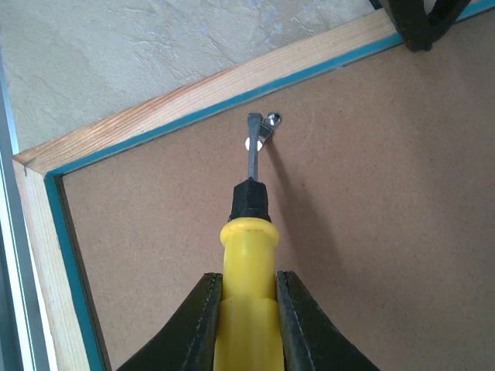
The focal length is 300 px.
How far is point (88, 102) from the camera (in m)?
0.170
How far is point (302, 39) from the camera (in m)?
0.143
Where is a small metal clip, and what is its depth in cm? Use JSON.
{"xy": [272, 121], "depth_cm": 14.5}
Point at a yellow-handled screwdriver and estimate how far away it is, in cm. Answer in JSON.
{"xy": [248, 344], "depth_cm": 7.5}
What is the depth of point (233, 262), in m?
0.091
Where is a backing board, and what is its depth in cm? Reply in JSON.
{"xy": [377, 165], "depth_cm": 13.7}
